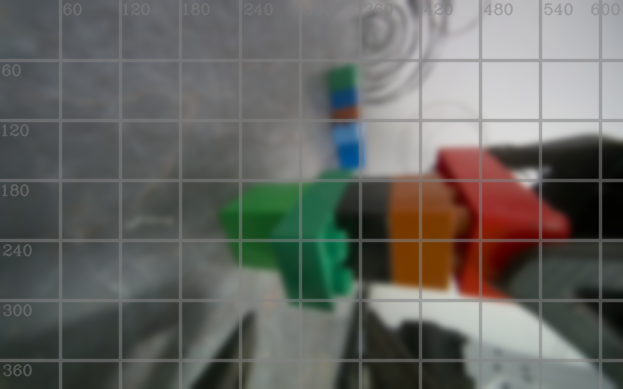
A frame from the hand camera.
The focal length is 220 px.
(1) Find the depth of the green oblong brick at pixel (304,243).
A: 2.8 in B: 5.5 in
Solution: A
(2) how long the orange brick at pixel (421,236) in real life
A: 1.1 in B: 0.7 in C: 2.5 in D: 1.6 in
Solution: D
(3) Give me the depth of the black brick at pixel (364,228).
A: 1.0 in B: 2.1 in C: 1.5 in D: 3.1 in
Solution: D
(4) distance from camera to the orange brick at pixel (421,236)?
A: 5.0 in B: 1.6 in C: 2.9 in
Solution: C
